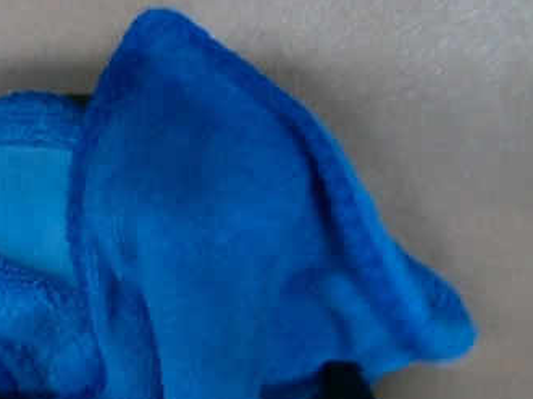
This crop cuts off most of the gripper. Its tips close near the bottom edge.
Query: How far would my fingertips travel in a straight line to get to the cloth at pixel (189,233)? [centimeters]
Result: About 7 centimeters.
